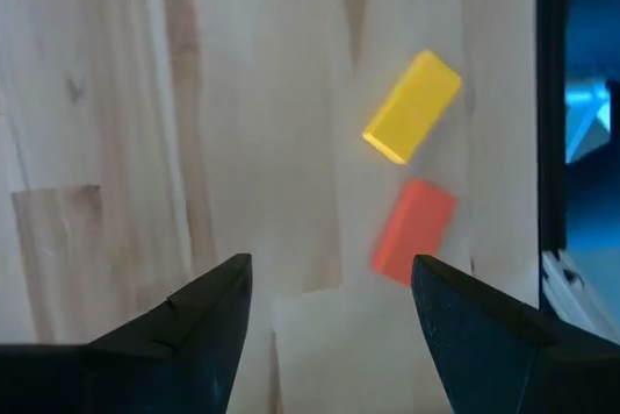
**Question:** If you push the yellow block @ (x=422, y=94) sideways from its right side, as seen from the camera, does it move toward the gripper or away from the gripper? Answer in JSON.
**Answer:** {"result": "toward the gripper"}

**Question:** Would it be wrong to say the gripper is to the left of the yellow block @ (x=422, y=94) in the wrist camera image? Answer in JSON.
**Answer:** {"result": "no"}

**Question:** Treated as a south-up map, would the yellow block @ (x=422, y=94) lie to the south of the red block @ (x=413, y=234)? Answer in JSON.
**Answer:** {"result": "yes"}

**Question:** Suppose the lens faces south horizontally: is the red block @ (x=413, y=234) more to the west or east of the image centre? Answer in JSON.
**Answer:** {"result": "west"}

